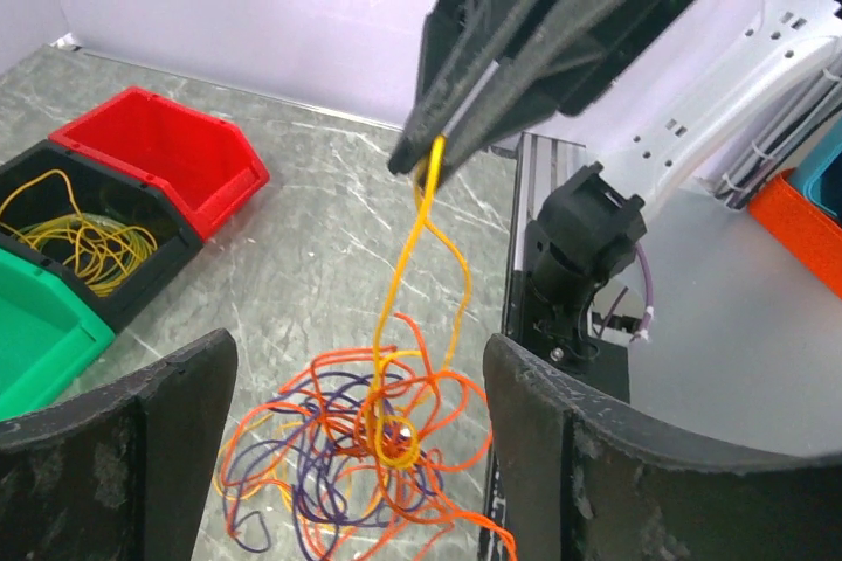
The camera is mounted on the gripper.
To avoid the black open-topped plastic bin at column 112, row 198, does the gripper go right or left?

Right

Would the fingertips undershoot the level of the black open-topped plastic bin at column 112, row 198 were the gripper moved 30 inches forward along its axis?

No

